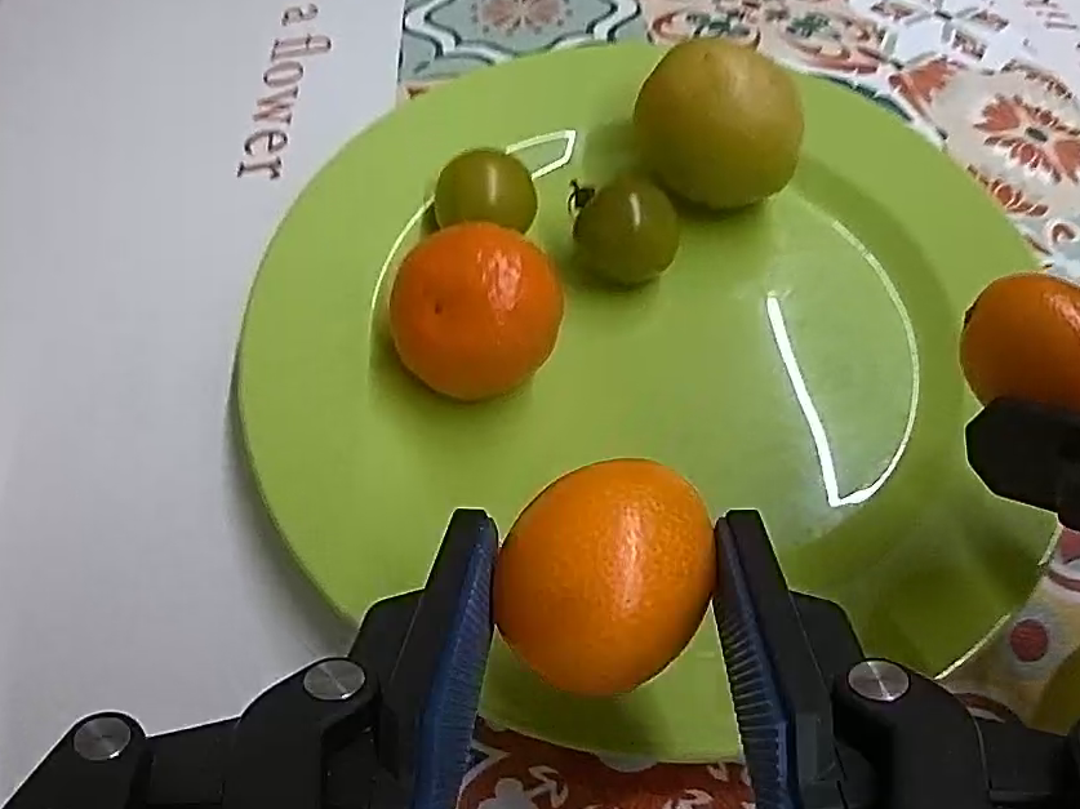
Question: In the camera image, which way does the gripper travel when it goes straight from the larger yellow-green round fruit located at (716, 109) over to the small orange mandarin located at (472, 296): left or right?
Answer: Left

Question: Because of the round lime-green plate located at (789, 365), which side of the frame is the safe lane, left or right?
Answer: Left

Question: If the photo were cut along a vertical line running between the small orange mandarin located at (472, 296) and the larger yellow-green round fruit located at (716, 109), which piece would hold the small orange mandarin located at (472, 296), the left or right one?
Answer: Left

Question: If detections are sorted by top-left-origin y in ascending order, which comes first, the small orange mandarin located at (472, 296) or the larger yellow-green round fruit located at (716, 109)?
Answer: The larger yellow-green round fruit

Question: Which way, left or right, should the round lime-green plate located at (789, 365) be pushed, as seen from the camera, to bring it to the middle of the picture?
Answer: Left

